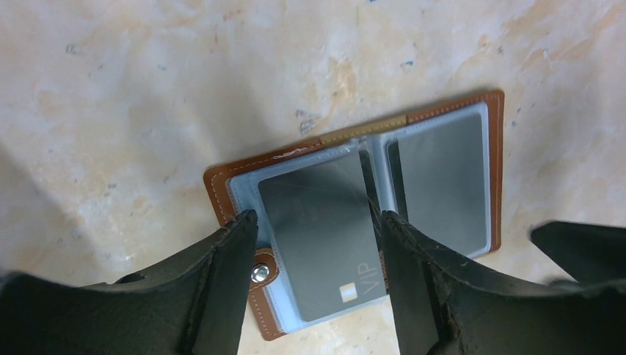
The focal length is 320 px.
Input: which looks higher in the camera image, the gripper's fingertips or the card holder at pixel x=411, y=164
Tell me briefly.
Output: The card holder at pixel x=411, y=164 is higher in the camera image.
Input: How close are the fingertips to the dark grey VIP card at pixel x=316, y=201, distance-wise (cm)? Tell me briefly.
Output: It's 1.4 centimeters.
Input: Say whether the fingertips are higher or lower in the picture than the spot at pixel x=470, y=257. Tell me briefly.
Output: The fingertips are higher in the picture.
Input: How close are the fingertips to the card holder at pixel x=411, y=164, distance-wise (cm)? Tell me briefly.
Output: It's 5.9 centimeters.
